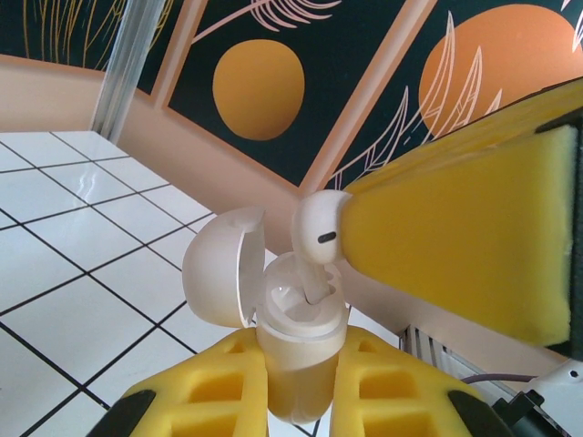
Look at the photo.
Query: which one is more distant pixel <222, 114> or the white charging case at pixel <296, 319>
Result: pixel <222, 114>
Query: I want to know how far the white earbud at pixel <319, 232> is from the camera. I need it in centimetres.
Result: 7.2
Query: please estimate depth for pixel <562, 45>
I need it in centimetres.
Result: 51.7
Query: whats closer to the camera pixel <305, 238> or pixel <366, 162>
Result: pixel <305, 238>
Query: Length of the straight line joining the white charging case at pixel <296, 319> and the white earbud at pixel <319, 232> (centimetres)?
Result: 2.0
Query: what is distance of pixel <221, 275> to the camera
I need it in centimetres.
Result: 7.1
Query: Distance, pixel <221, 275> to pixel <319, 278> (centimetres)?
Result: 2.1
